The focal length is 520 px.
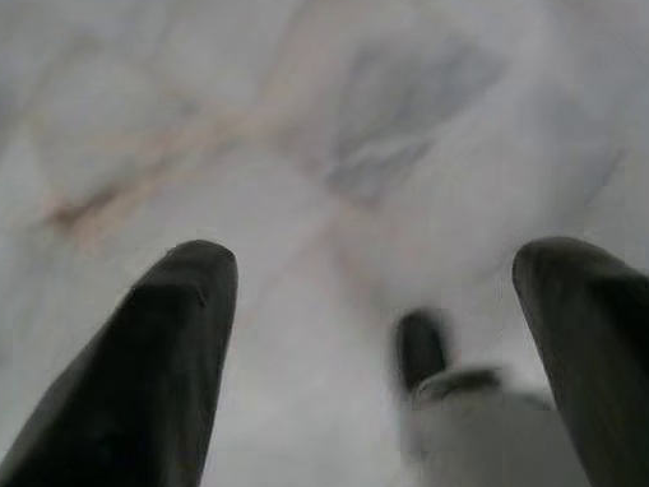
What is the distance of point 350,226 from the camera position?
631mm

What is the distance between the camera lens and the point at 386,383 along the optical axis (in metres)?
0.635

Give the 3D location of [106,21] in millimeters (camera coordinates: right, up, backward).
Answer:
(-347, 355, -812)

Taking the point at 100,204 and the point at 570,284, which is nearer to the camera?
the point at 570,284

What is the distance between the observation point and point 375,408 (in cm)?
63.7

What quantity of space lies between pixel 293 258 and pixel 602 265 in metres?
0.565

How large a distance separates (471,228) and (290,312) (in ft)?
0.807

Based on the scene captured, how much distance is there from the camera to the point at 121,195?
0.678 meters

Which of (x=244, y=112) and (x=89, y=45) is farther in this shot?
(x=89, y=45)

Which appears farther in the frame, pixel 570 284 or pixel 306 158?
pixel 306 158

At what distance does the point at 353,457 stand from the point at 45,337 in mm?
427

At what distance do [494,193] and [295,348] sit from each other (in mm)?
311

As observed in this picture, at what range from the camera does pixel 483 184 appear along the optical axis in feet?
2.012

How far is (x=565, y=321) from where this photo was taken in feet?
0.267

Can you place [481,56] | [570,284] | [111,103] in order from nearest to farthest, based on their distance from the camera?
[570,284] → [481,56] → [111,103]

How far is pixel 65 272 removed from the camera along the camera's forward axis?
681 mm

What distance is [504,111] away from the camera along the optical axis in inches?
23.93

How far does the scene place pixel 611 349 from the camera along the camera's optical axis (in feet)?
0.219

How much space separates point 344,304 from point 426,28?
35.2 centimetres

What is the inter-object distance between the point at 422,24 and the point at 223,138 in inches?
11.14

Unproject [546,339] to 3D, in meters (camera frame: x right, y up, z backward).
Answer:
(0.040, -0.017, -0.091)

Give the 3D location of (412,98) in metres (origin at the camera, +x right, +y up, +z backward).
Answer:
(0.108, 0.177, -0.614)

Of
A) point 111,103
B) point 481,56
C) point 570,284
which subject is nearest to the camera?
point 570,284
